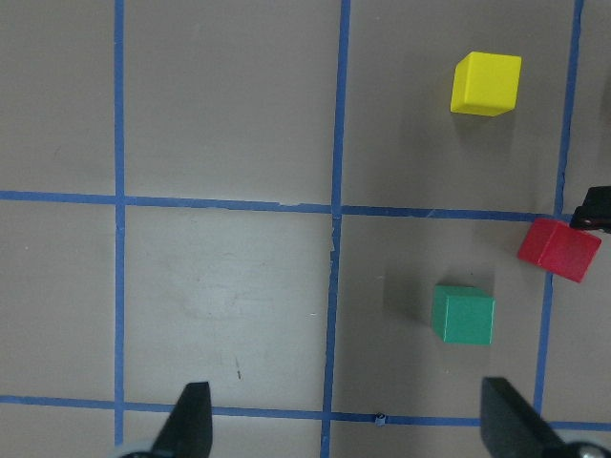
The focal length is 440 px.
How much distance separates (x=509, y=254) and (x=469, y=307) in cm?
9.1

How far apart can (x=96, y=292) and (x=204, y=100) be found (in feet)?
0.810

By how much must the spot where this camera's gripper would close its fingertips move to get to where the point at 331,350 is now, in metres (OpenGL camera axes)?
(0.015, -0.079, -0.344)

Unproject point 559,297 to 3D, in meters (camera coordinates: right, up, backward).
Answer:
(0.282, -0.075, -0.495)

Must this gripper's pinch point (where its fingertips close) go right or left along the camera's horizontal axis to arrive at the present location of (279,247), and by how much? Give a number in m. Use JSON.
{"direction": "left", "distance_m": 0.045}

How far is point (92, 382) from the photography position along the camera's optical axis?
0.511m

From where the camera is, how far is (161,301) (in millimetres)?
501

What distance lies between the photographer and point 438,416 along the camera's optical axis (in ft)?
1.675

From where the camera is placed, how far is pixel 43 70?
0.476 meters

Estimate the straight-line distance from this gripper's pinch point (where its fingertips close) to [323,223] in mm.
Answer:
336

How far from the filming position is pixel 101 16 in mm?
470

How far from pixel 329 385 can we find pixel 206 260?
0.655 feet

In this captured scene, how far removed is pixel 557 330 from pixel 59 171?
58.3 cm

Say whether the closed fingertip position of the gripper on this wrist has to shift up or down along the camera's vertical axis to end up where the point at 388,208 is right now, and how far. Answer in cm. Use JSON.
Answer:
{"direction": "up", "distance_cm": 8.2}

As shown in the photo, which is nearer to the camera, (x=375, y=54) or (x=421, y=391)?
(x=375, y=54)

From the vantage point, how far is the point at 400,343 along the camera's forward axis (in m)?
0.502

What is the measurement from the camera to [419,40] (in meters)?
0.468

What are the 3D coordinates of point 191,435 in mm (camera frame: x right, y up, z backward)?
(-32, -57, -123)

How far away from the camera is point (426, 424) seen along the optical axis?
20.12 inches

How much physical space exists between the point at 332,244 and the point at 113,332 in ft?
0.885

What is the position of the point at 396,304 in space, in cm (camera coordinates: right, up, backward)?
(10.0, -8.3, -49.8)

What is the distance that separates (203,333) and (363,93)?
12.58 inches

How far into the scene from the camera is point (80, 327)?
505mm
